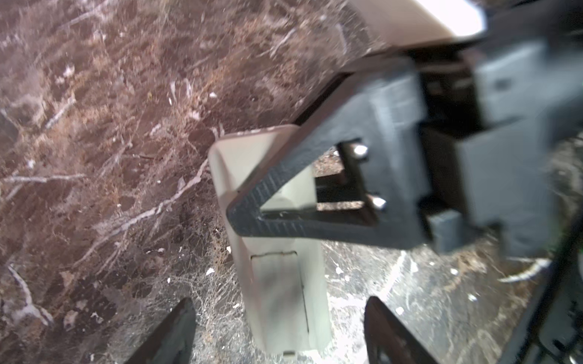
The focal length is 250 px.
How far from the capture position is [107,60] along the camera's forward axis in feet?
0.94

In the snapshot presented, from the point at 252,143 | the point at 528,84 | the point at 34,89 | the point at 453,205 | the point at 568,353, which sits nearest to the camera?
the point at 528,84

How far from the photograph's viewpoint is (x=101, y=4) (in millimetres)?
298

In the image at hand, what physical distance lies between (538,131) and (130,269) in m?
0.30

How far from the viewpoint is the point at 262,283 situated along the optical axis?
13.4cm

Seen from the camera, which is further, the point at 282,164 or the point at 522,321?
the point at 522,321

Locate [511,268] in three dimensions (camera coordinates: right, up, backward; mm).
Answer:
(220, -81, -271)

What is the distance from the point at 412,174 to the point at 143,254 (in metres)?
0.26

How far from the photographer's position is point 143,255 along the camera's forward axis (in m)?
0.25

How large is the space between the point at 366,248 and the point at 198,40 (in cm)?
29.9

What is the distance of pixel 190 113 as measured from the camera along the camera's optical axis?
11.03 inches

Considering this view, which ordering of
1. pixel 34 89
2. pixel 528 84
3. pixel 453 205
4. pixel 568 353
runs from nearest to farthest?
pixel 528 84
pixel 453 205
pixel 568 353
pixel 34 89

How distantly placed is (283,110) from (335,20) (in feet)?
0.45

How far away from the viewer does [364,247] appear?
0.27 metres

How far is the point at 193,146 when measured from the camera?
27.4cm

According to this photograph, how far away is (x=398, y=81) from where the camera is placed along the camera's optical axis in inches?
3.11

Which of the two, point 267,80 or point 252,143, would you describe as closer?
point 252,143

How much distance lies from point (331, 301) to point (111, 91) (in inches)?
12.89

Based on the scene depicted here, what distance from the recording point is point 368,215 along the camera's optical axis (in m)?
0.11

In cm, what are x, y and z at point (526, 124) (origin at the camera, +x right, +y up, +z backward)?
(6.1, 1.4, -6.8)

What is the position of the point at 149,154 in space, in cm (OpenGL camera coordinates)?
(-15.8, 2.9, -26.9)

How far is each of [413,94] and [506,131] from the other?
0.084ft
